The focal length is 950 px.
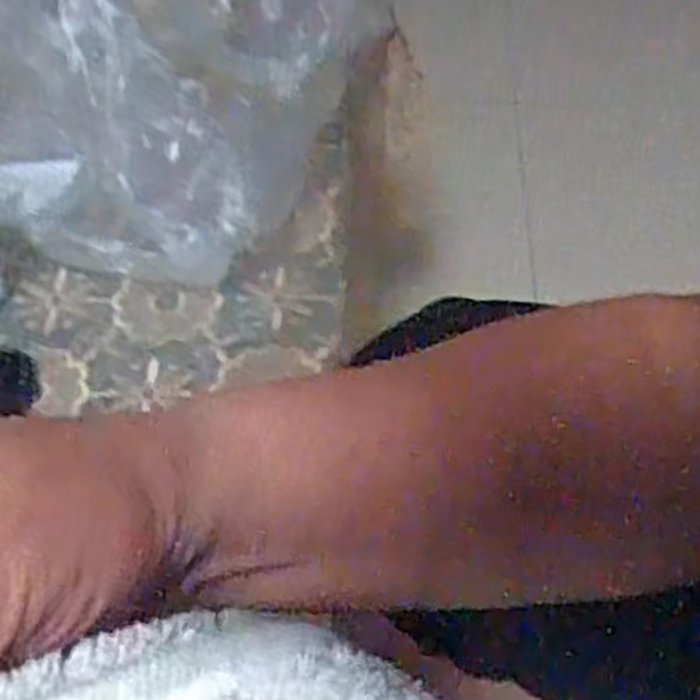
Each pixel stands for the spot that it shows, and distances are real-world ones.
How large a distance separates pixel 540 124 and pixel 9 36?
379 millimetres

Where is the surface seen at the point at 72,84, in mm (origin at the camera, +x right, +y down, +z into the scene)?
(-129, -121, 487)

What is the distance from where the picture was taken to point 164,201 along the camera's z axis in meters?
0.479

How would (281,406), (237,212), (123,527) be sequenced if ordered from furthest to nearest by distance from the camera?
(237,212), (281,406), (123,527)

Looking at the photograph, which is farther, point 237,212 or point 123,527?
point 237,212

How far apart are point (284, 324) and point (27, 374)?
121 mm

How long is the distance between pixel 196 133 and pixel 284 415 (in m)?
0.268

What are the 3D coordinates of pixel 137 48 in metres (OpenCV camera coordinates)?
(-0.097, -0.136, 0.481)

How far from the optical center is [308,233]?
0.510 m

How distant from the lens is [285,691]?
144mm

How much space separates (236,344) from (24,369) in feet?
0.319

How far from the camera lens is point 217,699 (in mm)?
139

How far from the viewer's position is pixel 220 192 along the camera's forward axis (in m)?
0.467

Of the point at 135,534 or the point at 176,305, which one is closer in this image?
the point at 135,534

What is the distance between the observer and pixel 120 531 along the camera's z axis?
184 millimetres

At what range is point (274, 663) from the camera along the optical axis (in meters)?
0.146

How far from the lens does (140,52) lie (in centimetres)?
48.2

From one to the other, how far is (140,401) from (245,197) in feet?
0.352

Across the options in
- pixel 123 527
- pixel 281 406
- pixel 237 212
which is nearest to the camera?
pixel 123 527

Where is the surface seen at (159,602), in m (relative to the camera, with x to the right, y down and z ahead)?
(-0.038, 0.050, 0.187)

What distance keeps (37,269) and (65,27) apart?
0.112 m

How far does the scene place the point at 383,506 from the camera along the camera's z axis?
0.243 metres
